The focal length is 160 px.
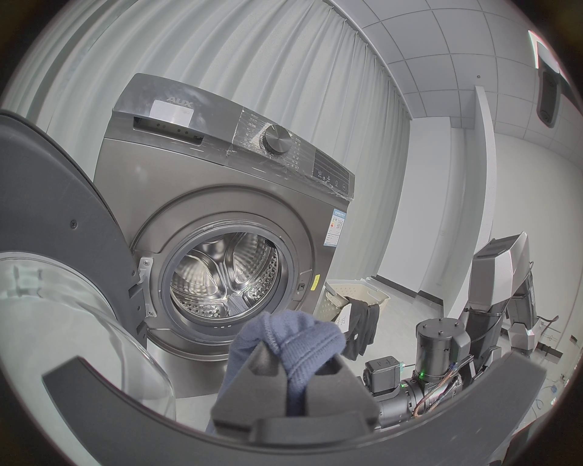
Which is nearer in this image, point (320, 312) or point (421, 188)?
point (320, 312)

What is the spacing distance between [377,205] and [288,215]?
1717 millimetres

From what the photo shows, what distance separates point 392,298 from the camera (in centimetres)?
171.7

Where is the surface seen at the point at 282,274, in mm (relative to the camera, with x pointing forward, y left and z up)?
(429, 25, -119)

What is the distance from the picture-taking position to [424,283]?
6.114 feet

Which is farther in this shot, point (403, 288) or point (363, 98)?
point (403, 288)

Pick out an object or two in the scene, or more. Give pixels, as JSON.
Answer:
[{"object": "pinched cloth", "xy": [298, 346]}]

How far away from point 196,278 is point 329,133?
4.150 ft

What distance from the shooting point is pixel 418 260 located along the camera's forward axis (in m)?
1.858

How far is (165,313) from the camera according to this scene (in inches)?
9.81

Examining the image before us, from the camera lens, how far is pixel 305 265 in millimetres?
446

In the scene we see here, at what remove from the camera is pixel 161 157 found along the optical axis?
0.622ft

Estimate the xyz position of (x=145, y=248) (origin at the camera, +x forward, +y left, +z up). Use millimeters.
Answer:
(214, 255, -28)

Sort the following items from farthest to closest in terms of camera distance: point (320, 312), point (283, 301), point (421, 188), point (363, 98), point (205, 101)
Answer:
1. point (421, 188)
2. point (363, 98)
3. point (320, 312)
4. point (283, 301)
5. point (205, 101)

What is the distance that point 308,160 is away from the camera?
0.347 m

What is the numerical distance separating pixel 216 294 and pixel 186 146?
1.943 feet

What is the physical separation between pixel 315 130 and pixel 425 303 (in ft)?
8.532

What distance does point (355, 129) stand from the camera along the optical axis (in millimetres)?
1216
